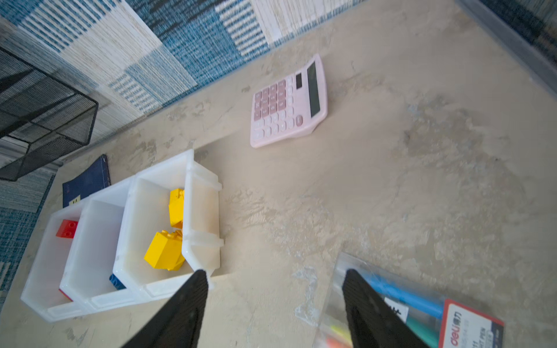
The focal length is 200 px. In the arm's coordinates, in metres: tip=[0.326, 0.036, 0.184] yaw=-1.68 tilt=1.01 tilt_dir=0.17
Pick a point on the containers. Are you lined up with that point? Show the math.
Containers: at (200, 211)
Going straight down, the gripper lands at: (331, 281)
Error right in the image ≈ -0.164 m
Error up in the image ≈ 0.085 m
Image right, in the arm's axes = (cos(yaw), sin(yaw)) = (cos(-1.68), sin(-1.68)) = (-0.109, -0.994)
Image up, in the arm's axes = (-sin(yaw), cos(yaw)) = (0.994, -0.109)
Move = error right · image right + error up · image up = -0.164 · (-0.109, -0.994) + 0.085 · (0.994, -0.109) = (0.102, 0.154) m
Goal = tip + move = (0.326, 0.036) + (0.102, 0.154) = (0.428, 0.190) m
Distance to move = √(0.102² + 0.154²) = 0.185 m
Lined up (within 0.02 m)? 0.185 ≥ 0.02, so no
